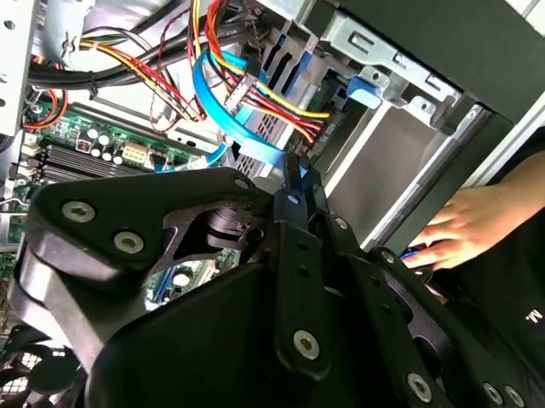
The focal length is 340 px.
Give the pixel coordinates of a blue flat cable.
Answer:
[230,122]

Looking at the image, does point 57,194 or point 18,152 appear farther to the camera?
point 18,152

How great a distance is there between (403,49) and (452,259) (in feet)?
1.25

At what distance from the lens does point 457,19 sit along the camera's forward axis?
0.14m

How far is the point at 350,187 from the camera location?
0.28 metres

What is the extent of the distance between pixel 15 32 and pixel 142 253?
4.18 inches

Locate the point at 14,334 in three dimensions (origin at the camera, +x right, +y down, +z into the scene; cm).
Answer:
(-24.8, 12.8, 32.2)

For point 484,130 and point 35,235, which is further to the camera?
point 484,130

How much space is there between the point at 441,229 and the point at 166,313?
439 mm

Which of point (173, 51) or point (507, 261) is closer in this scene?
point (173, 51)

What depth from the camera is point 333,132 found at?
0.563 feet

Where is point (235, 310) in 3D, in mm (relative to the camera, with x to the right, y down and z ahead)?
(-8, 24, 74)

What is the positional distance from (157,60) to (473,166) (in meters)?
0.21

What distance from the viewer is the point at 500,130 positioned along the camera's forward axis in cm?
17.9

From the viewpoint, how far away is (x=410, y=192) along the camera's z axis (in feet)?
0.65

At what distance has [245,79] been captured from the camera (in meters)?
0.14

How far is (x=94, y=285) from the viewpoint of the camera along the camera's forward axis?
0.07 metres

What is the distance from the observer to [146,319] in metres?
0.06
